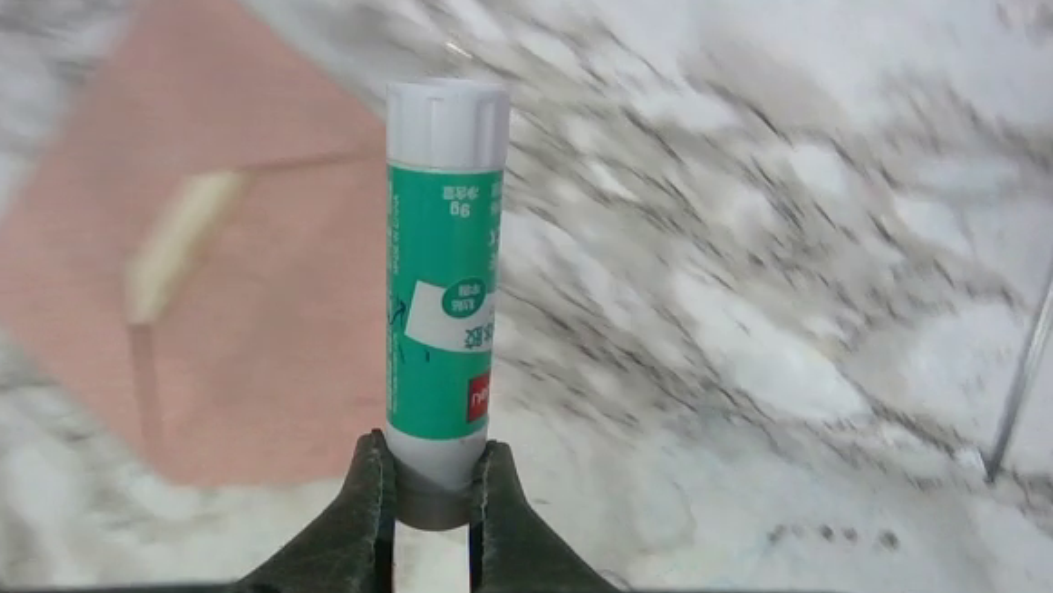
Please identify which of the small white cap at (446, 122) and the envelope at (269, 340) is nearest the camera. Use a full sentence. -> Of the small white cap at (446, 122) and the envelope at (269, 340), nearest the camera position is the small white cap.
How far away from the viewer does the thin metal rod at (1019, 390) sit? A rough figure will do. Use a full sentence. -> From where the picture was taken, the thin metal rod at (1019, 390) is about 22 cm away.
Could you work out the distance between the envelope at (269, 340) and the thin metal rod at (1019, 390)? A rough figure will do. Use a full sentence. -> Measured in 3D, the distance from the envelope at (269, 340) to the thin metal rod at (1019, 390) is 25 cm.
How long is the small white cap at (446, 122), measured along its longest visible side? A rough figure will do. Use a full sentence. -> Measured end to end, the small white cap at (446, 122) is approximately 2 cm.
